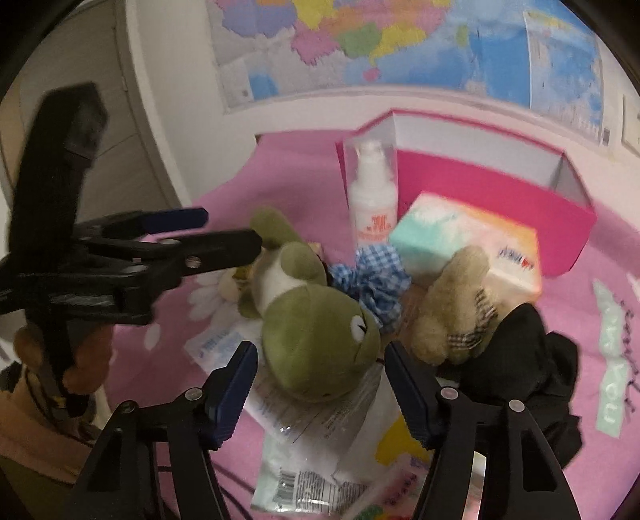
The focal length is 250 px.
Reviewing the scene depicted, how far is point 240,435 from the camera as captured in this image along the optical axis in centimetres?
13.4

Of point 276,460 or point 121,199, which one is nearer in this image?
point 276,460

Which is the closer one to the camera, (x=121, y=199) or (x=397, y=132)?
(x=397, y=132)

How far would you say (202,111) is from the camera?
662 mm

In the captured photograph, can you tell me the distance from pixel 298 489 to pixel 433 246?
181mm

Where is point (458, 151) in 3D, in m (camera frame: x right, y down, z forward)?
(0.210, -0.200, 0.298)

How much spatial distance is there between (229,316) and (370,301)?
0.416 feet

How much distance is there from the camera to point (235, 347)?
0.167 meters

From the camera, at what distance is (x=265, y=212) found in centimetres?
15.0

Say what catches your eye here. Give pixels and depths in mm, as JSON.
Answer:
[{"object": "black cloth", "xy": [527, 360], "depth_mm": 81}, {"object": "tan teddy bear", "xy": [455, 304], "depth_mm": 135}, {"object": "blue checked scrunchie", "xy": [375, 284], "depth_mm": 164}]

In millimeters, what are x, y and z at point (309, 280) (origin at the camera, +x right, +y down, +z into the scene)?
(-7, -1, 143)

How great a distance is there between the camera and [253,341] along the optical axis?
0.562 ft

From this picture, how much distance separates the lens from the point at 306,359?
106 mm

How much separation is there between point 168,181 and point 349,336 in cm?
147.7

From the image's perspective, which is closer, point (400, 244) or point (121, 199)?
point (400, 244)

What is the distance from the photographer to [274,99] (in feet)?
1.557

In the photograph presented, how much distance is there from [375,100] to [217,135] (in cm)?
61.9

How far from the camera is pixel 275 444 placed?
12.3cm
